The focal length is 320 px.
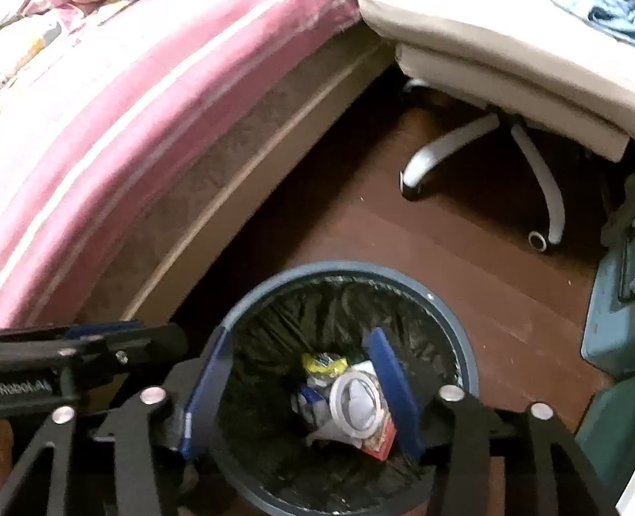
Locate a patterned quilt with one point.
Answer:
(56, 0)

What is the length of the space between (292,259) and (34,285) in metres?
0.508

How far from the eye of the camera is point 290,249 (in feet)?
2.298

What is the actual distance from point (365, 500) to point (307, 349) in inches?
10.11

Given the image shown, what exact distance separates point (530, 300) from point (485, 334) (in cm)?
13.2

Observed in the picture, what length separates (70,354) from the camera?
0.275 feet

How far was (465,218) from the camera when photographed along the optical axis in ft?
2.165

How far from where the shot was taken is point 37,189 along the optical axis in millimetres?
261

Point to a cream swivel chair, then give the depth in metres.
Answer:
(508,52), 0.255 metres

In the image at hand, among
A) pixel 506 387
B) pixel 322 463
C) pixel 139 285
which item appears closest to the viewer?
pixel 322 463

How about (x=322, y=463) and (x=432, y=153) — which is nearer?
(x=322, y=463)

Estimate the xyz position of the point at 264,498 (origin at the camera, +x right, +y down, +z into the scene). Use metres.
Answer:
(-0.047, 0.225, 0.235)

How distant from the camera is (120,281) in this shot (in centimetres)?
37.7

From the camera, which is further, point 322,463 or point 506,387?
point 506,387

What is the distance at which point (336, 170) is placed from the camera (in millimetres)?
775

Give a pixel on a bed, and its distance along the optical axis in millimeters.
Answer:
[134, 109], 313 millimeters

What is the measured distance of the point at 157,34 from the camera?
31.2 centimetres

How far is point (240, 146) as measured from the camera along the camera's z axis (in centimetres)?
46.2

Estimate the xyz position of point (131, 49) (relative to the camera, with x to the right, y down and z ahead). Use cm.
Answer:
(-24.4, -27.8, 30.5)

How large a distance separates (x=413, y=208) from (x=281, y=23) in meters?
0.473
